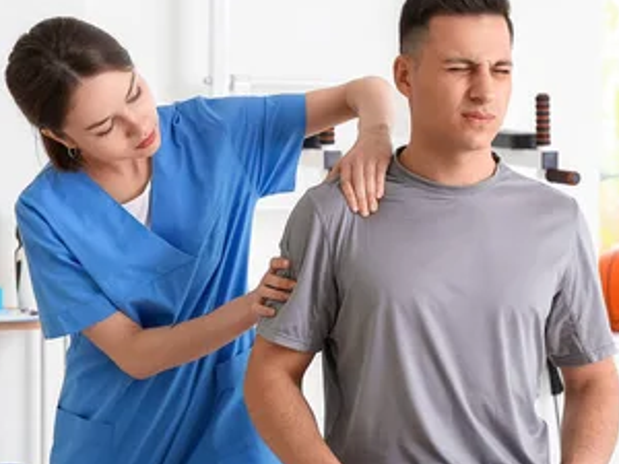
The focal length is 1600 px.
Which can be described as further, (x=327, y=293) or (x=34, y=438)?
(x=34, y=438)

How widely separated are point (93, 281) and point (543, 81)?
2110 mm

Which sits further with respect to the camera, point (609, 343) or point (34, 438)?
point (34, 438)

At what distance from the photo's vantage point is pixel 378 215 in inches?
71.1

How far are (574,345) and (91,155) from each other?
2.03 ft

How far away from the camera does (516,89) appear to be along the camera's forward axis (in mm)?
3827

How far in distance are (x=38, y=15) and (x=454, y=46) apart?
1.82 m

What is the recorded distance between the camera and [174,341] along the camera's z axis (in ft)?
6.13

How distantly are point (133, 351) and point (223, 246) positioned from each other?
21 cm

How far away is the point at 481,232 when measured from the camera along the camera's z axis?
1.79m

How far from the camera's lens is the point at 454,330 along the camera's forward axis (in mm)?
1777

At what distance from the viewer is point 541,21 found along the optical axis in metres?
3.86

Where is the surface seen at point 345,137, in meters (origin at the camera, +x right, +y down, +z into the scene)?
(0.08, -0.22, 3.76)

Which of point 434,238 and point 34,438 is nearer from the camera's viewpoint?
point 434,238

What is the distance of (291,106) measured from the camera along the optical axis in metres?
2.10

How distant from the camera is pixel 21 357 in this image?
3451 mm

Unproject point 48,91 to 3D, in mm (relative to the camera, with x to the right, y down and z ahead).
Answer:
(-299, -161, 1851)

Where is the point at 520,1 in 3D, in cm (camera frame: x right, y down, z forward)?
(51, -55, 384)

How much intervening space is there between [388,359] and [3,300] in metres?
1.76

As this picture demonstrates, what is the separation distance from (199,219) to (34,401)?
5.13ft

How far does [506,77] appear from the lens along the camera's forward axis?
1.80m
